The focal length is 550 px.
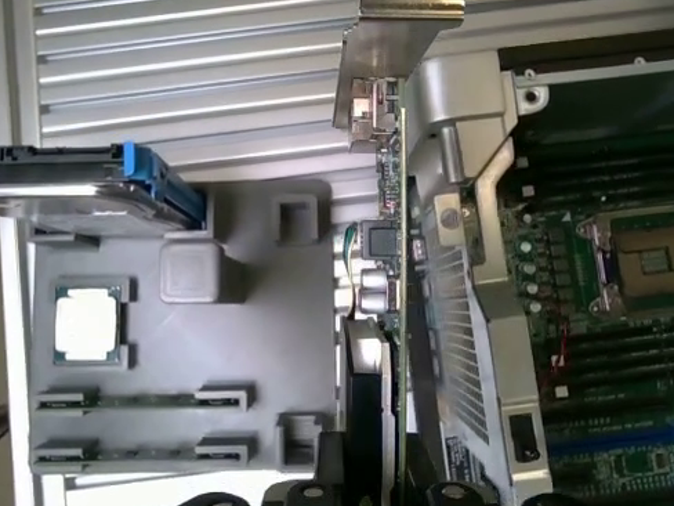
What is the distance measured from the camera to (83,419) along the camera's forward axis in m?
0.385

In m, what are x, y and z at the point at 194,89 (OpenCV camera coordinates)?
(-0.111, -0.127, 0.416)

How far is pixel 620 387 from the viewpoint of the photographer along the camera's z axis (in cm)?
37.4

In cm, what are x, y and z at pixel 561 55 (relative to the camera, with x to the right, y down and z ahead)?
(10.0, -8.8, 24.0)

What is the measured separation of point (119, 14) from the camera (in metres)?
0.420

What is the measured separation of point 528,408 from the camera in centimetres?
22.5

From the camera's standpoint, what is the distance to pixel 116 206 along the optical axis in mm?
279

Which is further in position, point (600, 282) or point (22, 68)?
point (22, 68)

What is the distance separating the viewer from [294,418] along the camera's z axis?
37.8cm

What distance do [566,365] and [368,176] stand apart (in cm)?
19.4

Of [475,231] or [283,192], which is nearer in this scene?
[475,231]

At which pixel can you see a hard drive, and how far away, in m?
(69,184), 0.251 m

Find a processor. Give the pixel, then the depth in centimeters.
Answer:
[86, 322], 37.8 centimeters

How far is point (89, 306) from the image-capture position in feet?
1.243

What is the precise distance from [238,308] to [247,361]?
3.8cm

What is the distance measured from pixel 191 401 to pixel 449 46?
1.071 ft

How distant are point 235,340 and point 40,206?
0.545 feet

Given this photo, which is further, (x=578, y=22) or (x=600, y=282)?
(x=578, y=22)

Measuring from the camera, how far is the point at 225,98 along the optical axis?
16.38 inches
